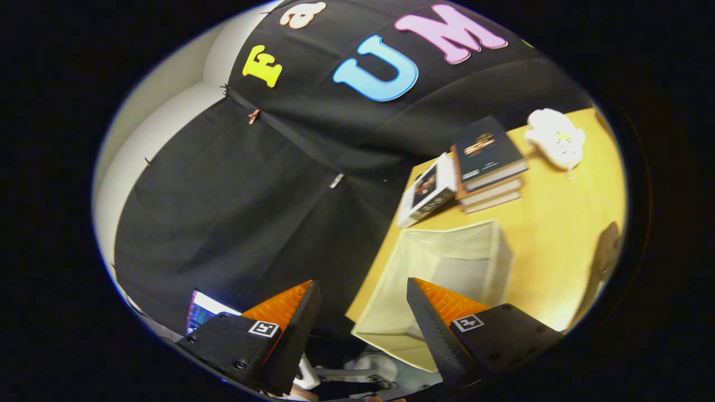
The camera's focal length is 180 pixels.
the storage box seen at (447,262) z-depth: 14.2 inches
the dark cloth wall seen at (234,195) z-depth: 30.2 inches
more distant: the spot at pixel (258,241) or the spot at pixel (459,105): the spot at pixel (258,241)
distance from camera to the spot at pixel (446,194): 16.9 inches
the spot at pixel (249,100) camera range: 33.1 inches
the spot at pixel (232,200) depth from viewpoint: 29.7 inches
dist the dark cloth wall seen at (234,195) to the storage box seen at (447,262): 37.5 inches
